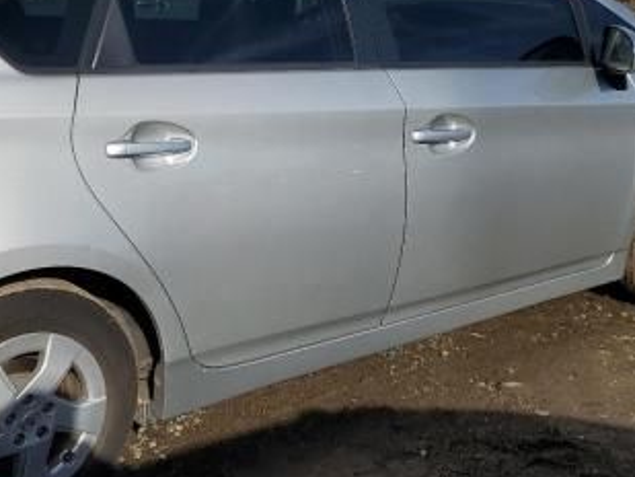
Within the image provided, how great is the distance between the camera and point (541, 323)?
4754mm

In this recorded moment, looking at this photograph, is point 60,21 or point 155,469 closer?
point 60,21

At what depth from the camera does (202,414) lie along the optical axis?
3686 mm

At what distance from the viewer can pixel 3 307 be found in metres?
2.55

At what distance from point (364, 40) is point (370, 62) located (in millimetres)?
72

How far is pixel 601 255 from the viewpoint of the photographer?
438 centimetres

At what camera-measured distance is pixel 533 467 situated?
3.51 m

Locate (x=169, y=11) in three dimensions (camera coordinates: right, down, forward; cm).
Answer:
(-41, -62, 293)

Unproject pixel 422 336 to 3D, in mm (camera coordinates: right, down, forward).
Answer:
(351, 332, 3728)

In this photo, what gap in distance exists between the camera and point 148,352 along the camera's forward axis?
3005 mm

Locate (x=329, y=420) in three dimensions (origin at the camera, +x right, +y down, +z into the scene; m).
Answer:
(0.04, 0.62, 3.73)

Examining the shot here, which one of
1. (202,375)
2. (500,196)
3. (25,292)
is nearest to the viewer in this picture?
(25,292)

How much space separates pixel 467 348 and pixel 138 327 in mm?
1844

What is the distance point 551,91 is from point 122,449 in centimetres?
197

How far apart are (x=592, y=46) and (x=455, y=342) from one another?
1269mm

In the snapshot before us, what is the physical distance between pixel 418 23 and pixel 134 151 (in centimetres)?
123

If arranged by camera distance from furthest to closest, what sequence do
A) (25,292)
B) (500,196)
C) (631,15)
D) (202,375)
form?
1. (631,15)
2. (500,196)
3. (202,375)
4. (25,292)

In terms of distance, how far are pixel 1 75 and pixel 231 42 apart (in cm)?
74

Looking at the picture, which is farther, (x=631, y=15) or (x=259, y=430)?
(x=631, y=15)

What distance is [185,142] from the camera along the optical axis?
2825 mm

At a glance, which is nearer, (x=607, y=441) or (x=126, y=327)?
(x=126, y=327)

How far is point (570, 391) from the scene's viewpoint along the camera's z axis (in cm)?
409

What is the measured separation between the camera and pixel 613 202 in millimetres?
4293
